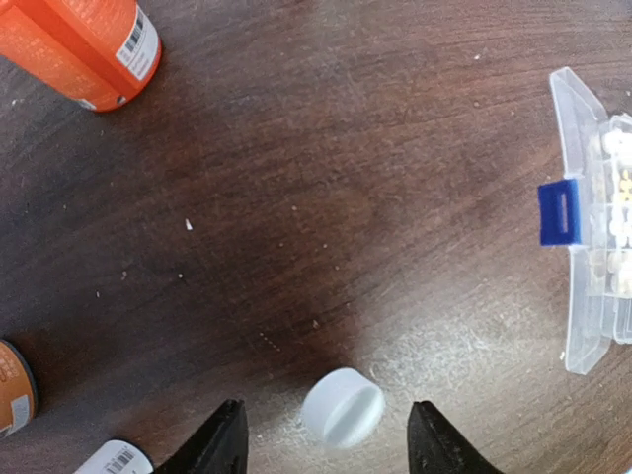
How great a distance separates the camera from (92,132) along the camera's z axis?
5.13 inches

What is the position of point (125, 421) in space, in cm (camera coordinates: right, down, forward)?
(-9.9, 8.7, 13.0)

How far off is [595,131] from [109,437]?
30.9cm

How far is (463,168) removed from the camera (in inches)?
5.43

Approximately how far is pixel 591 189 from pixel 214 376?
179 mm

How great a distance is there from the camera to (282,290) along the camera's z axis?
0.134 m

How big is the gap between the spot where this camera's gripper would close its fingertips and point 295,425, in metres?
0.050

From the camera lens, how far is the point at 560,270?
0.459 ft

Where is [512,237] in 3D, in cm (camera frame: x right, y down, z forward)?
(8.8, -0.4, 13.9)

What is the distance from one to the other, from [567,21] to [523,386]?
227 millimetres

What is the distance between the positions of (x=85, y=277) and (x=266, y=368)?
96 mm

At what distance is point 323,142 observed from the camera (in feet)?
0.444

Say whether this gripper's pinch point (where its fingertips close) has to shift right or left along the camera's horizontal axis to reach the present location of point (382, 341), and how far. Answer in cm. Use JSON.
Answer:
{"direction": "right", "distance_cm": 2.3}

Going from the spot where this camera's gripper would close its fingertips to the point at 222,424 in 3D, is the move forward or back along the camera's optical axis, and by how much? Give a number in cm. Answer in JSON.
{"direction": "back", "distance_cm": 1.7}

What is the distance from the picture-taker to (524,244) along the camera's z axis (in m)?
0.139

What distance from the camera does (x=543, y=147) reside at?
140 millimetres

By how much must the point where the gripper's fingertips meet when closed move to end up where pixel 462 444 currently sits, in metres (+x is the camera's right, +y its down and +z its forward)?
(0.032, -0.006, -0.028)

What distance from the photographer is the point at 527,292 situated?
0.456ft

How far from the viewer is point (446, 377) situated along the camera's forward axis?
0.137 meters

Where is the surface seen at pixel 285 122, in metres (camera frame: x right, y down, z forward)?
(-0.017, -0.053, 0.135)

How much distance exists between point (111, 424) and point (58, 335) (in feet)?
0.173

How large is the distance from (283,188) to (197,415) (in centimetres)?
10.9
